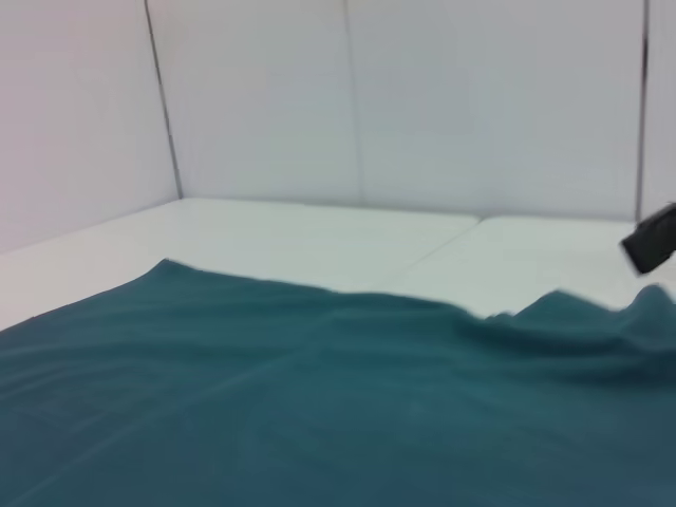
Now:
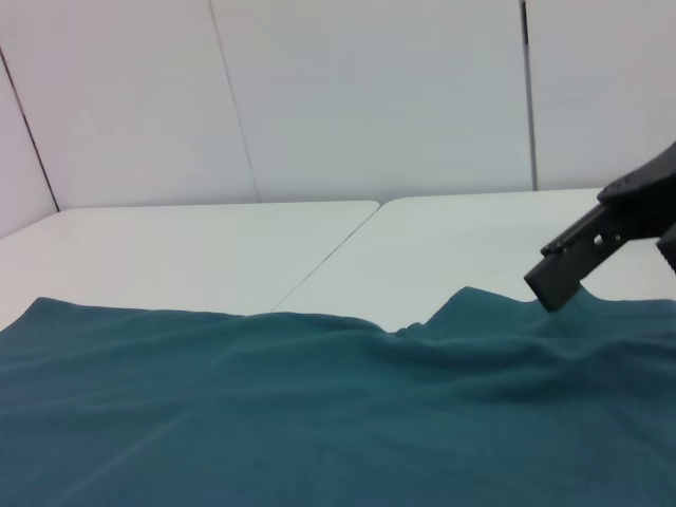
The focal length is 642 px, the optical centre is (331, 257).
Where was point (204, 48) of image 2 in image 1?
[334, 61]
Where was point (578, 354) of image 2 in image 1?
[660, 350]
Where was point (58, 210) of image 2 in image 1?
[180, 197]
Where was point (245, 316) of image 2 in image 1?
[346, 292]
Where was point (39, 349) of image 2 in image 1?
[164, 297]
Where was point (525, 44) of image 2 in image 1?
[643, 79]
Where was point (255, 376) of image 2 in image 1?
[352, 337]
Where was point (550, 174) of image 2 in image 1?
[653, 208]
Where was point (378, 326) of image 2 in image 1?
[469, 310]
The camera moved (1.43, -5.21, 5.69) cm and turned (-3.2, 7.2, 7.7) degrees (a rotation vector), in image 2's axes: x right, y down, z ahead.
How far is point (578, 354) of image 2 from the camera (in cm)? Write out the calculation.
Match in image 1: (660, 350)
Lens distortion: small
With the camera's turn undone = (660, 350) rotated by (3.2, -7.2, -7.7) degrees = (569, 273)
Shift in y = 273 - 354 = -81 px
Pixels from centre = 273 - 257 = 16 px
Depth = (focal length * move down - pixels from centre * move ahead) / shift = (642 * (-5.21) - 16 * 5.69) / (-81) = (-3344.82 - 91.04) / (-81) = -3435.86 / (-81) = 42.4 cm
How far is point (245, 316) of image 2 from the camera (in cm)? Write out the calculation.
Match in image 1: (346, 292)
Lens distortion: small
With the camera's turn undone = (346, 292) rotated by (3.2, -7.2, -7.7) degrees = (268, 259)
Shift in y = 259 - 316 = -57 px
Pixels from centre = 259 - 257 = 2 px
Depth = (focal length * move down - pixels from centre * move ahead) / shift = (642 * (-5.21) - 2 * 5.69) / (-57) = (-3344.82 - 11.38) / (-57) = -3356.2 / (-57) = 58.9 cm
